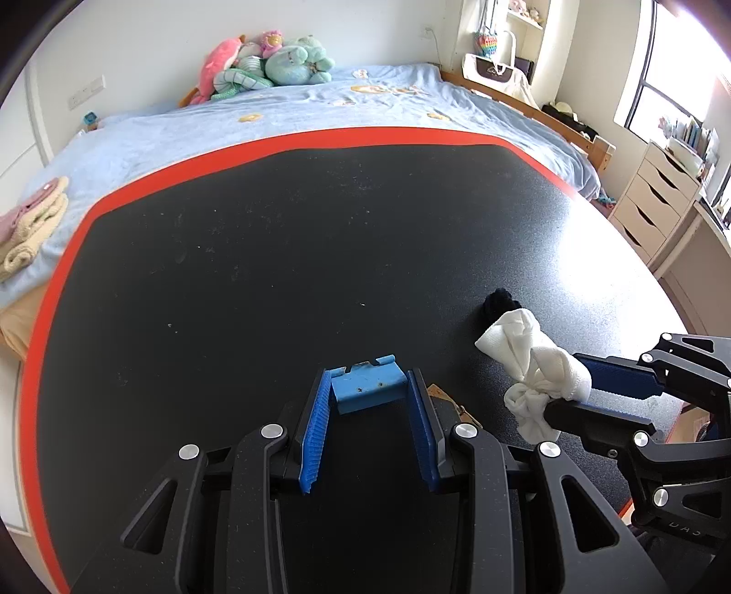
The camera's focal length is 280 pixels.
Find a blue plastic block and give the pixel. -> (368, 389)
In terms of distance from the camera, does the black tabletop at pixel (274, 251) exceed pixel (497, 331)? Answer yes or no. -> Yes
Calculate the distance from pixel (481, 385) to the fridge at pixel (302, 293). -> There isn't a fridge in this view.
